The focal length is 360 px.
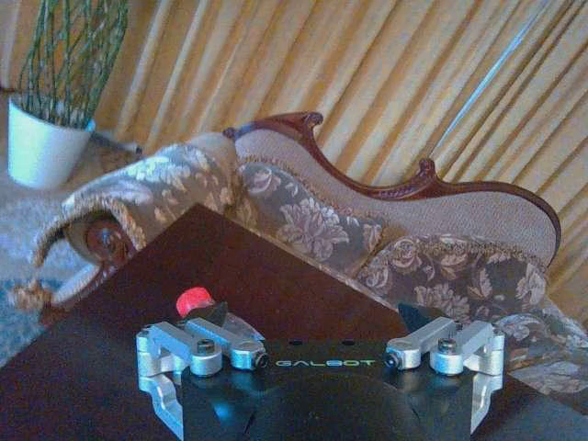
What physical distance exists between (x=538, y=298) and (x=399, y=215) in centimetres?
67.6

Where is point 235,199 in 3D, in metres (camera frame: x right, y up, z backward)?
(-0.236, 0.100, -1.430)

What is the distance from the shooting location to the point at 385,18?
188.6cm

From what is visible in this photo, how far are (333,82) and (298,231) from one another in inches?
39.73

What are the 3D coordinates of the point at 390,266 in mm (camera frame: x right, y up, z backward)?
(402, -176, -1523)

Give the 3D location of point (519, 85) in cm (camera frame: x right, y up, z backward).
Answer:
(122.1, 75.9, -195.5)

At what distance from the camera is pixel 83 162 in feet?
6.68

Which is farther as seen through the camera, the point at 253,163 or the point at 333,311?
the point at 253,163

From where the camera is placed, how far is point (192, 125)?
7.359 feet

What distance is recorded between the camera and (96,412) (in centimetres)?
26.7

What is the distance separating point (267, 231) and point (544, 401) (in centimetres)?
106.8

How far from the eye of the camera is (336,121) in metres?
2.12

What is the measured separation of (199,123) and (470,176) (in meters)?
1.69

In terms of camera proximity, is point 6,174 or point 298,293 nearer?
point 298,293

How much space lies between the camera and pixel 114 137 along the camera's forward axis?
2310 mm

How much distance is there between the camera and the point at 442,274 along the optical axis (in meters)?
1.51

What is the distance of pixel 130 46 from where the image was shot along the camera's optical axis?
6.733ft

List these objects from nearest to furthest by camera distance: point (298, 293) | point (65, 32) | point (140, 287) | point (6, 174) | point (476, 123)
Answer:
point (140, 287)
point (298, 293)
point (65, 32)
point (6, 174)
point (476, 123)

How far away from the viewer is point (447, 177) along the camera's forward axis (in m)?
2.18

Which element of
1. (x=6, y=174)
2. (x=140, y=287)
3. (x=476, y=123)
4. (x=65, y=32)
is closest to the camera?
(x=140, y=287)

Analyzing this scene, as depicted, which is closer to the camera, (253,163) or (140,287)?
(140,287)

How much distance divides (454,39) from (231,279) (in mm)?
1996

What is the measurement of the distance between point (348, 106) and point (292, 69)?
0.38 m
